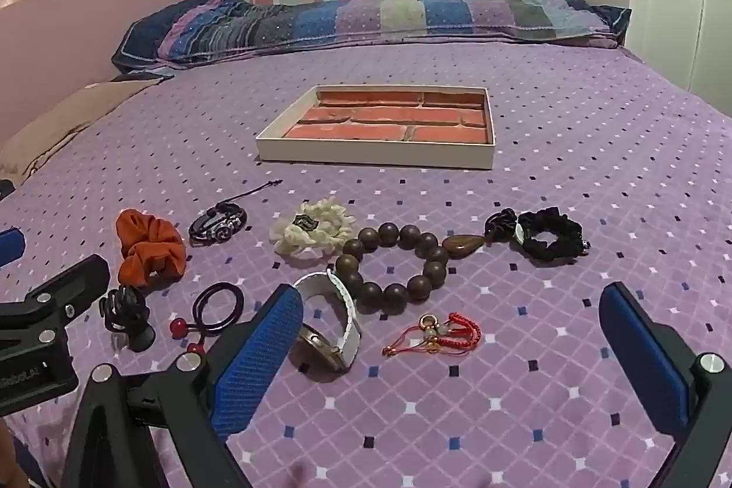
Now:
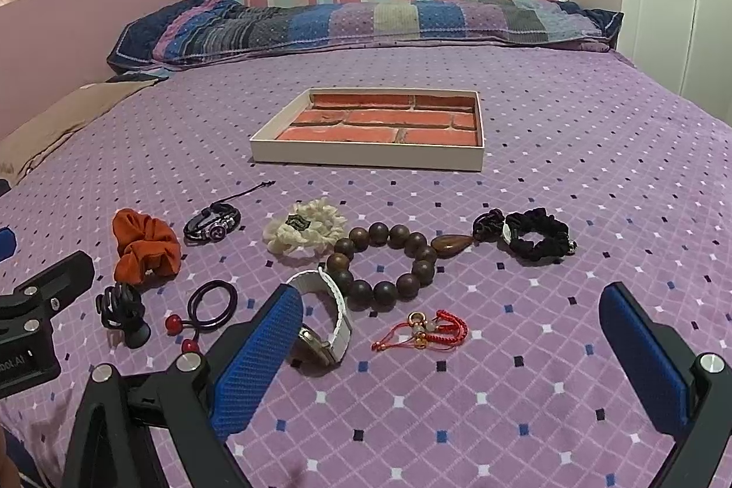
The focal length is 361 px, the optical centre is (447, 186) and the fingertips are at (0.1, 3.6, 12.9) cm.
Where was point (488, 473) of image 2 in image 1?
[502, 480]
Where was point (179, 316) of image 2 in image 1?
[183, 319]
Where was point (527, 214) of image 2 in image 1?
[540, 213]
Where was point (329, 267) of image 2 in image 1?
[338, 268]
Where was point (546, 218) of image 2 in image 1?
[559, 218]
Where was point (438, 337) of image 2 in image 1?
[451, 341]
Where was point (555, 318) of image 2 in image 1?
[570, 321]
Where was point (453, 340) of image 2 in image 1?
[466, 344]
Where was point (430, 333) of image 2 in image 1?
[442, 336]
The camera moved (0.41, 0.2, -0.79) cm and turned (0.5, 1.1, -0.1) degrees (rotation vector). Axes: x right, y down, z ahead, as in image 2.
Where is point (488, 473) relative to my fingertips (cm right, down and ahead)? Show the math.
In image 1: (502, 480)
Lens distortion: too large to triangulate
Depth by eye ≈ 16.5 cm
Right of the camera ≈ 2.5 cm
Down from the camera ≈ 17.3 cm
From the fingertips = (right, down, depth) - fingertips = (2.5, 17.3, 16.5) - (0.1, 3.6, 12.9) = (2.4, 13.7, 3.6) cm
If I closed now, would that point be between the fingertips? no
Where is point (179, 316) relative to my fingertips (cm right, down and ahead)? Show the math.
In image 1: (183, 319)
Lens distortion: too large to triangulate
Depth by eye ≈ 22.3 cm
Right of the camera ≈ -22.3 cm
Down from the camera ≈ 10.8 cm
From the fingertips = (right, down, depth) - fingertips = (-22.3, 10.8, 22.3) - (0.1, 3.6, 12.9) = (-22.4, 7.2, 9.4) cm
If I closed now, would that point be between the fingertips? no
